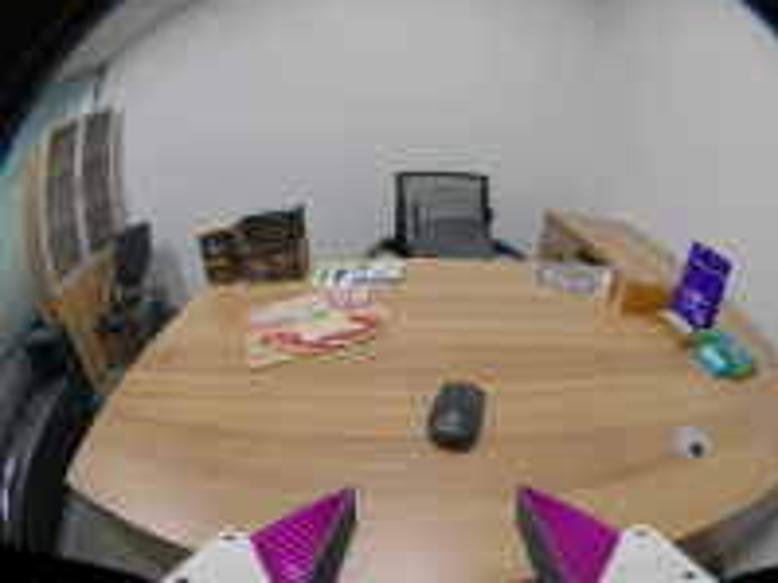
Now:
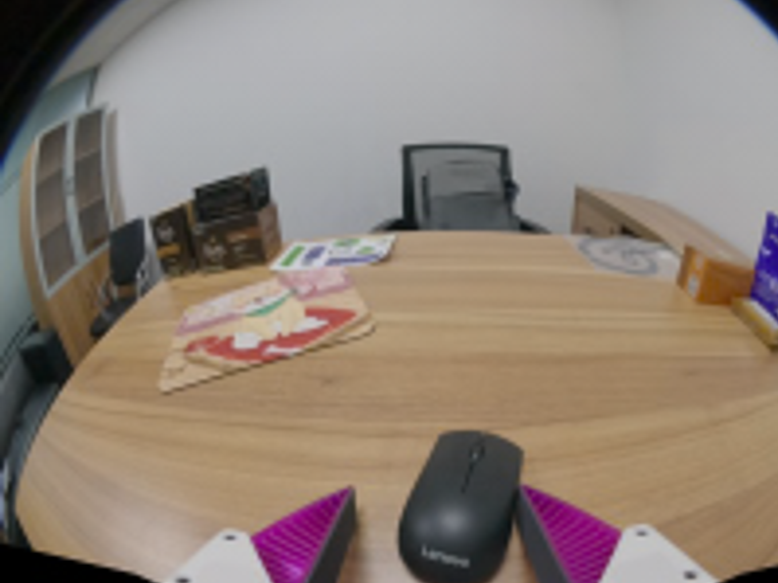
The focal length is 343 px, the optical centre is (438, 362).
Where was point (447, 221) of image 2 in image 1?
[434, 242]
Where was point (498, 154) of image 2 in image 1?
[479, 182]
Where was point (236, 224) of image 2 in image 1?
[280, 248]
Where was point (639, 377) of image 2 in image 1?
[560, 360]
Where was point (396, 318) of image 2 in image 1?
[410, 324]
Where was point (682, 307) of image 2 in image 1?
[610, 316]
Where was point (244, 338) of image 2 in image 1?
[308, 333]
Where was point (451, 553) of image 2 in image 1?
[453, 427]
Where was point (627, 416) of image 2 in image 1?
[548, 380]
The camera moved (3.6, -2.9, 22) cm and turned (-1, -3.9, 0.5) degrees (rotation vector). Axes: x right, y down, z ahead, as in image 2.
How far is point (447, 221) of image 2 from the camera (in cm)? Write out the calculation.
Same point in image 1: (434, 242)
Lens distortion: too large to triangulate
Estimated depth ≈ 108.0 cm
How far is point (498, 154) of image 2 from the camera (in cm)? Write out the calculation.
Same point in image 1: (479, 182)
Lens distortion: too large to triangulate
Estimated depth ≈ 114.5 cm
